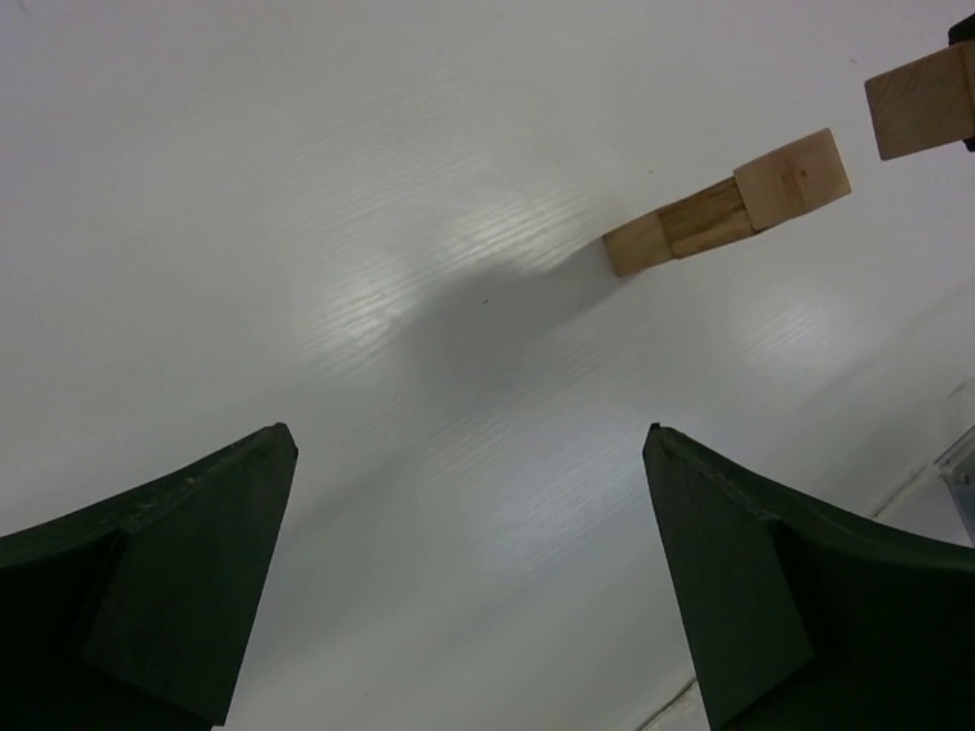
### How far across, left or right, is the small wood block located at [797, 178] from the jaws?
The side-to-side move that centers the gripper on the small wood block located at [797, 178] is 13.3 centimetres to the right.

### How far forward along the gripper's axis does the small wood block located at [797, 178] sit relative to the gripper's fingertips?
Counting only the direction the gripper points, the small wood block located at [797, 178] is ahead of the jaw tips by 13.2 centimetres.

